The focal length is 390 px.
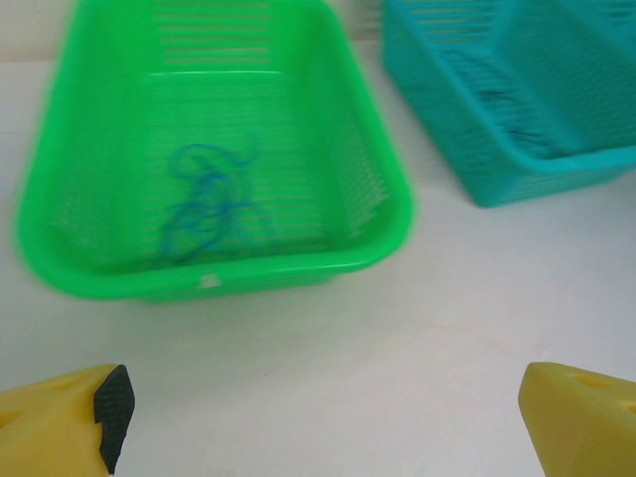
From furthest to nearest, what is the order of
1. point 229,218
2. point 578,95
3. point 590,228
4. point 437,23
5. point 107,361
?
point 437,23
point 578,95
point 590,228
point 229,218
point 107,361

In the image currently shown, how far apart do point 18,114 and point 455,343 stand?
502 mm

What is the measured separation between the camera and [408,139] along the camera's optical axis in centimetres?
47.0

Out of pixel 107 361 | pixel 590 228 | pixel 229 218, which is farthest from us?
pixel 590 228

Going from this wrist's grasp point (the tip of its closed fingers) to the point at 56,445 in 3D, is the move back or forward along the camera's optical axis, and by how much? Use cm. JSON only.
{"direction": "back", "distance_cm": 2.4}

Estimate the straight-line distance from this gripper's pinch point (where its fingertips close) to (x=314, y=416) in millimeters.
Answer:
217

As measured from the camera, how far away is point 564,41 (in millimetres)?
505

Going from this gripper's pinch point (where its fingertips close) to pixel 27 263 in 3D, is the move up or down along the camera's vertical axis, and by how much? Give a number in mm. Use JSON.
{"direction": "up", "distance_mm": 20}

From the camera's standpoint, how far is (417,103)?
0.472 meters

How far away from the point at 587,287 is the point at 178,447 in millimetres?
392

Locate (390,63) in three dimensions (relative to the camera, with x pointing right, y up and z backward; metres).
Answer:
(0.094, 0.229, -0.511)

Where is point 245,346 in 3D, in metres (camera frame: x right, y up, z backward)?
(-0.058, -0.086, -0.310)

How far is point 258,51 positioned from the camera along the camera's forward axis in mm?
477

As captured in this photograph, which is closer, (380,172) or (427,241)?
(380,172)

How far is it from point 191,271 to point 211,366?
0.335 ft

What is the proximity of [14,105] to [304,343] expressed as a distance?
41.0 cm

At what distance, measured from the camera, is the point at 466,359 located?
326mm

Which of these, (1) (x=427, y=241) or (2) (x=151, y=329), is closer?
(2) (x=151, y=329)

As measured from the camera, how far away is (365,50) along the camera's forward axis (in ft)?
1.856

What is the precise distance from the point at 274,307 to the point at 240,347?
0.043 metres

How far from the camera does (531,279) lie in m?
0.379

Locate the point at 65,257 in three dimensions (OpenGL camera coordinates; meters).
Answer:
(-0.158, -0.012, -0.242)

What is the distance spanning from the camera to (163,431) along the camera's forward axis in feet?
0.886

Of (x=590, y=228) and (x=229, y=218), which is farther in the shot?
(x=590, y=228)

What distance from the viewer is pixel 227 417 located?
0.280m

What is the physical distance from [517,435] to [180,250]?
0.310 meters

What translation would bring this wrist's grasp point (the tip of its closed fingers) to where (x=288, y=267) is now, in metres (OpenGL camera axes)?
(-0.020, 0.016, -0.149)
